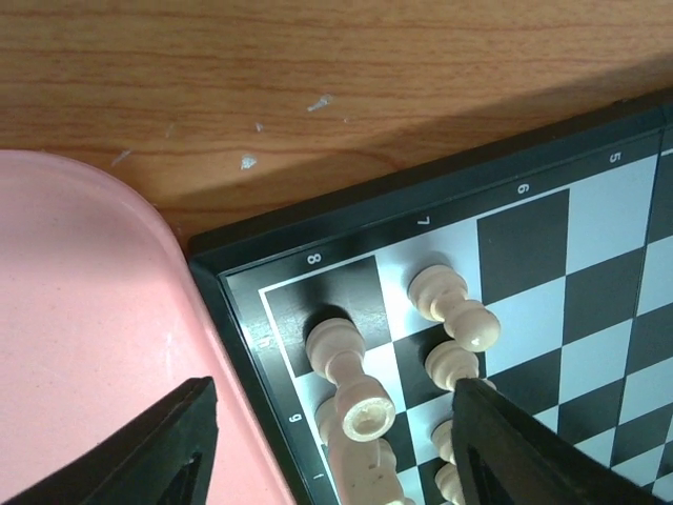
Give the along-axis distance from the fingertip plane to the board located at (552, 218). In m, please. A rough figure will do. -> It's 0.05 m.
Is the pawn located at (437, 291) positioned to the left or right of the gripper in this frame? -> Right, that's it.
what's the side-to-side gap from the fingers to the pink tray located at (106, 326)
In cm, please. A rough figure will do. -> 6 cm to the left to line up with the pink tray located at (106, 326).
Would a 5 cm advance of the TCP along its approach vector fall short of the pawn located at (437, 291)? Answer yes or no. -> No.
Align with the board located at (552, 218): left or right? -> Right.
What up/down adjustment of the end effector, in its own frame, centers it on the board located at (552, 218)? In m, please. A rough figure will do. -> The up/down offset of the board located at (552, 218) from the tool axis, in the gripper's own frame, is 0.03 m up.
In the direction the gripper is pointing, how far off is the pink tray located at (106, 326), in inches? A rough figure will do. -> 1 in or so.
